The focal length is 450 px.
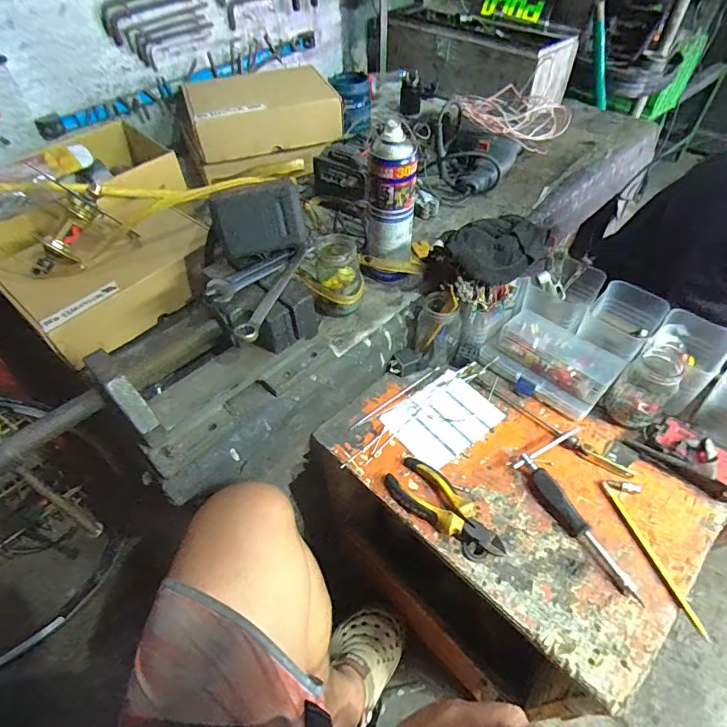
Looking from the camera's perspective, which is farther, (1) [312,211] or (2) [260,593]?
(1) [312,211]

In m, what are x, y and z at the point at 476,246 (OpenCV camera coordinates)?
(0.155, -0.160, 0.615)

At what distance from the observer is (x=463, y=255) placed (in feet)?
2.001

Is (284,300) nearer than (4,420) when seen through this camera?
Yes

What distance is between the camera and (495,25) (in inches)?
45.97

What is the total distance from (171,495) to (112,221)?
0.403 metres

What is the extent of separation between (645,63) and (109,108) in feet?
4.094

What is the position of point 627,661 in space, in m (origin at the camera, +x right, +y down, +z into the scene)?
(0.259, 0.292, 0.442)

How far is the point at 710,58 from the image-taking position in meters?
1.632

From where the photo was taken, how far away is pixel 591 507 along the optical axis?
544 mm

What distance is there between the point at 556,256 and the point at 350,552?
24.88 inches

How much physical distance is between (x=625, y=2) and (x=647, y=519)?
1.366 metres

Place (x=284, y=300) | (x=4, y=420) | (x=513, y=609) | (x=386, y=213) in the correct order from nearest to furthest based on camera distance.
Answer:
1. (x=513, y=609)
2. (x=284, y=300)
3. (x=386, y=213)
4. (x=4, y=420)

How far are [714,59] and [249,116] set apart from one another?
182.8 centimetres

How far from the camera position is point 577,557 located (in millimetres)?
508

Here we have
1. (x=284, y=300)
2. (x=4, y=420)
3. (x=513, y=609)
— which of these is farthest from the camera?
(x=4, y=420)

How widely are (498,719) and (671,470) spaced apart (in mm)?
430

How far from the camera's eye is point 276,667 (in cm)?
42.5

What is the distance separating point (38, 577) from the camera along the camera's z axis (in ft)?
3.206

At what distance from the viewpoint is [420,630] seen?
0.734m

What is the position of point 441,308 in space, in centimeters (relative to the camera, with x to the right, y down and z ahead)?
(11.1, -7.8, 64.1)

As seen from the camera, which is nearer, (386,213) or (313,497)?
(386,213)

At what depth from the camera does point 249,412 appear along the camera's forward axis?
555 mm
